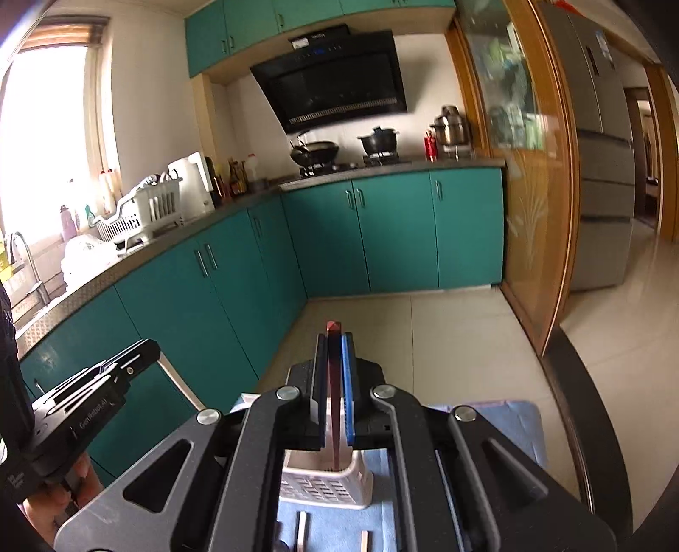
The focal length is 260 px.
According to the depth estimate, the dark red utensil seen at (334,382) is 0.12m from the camera.
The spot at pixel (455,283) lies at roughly 1.51m from the camera.
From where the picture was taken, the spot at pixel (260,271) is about 1.23m away.
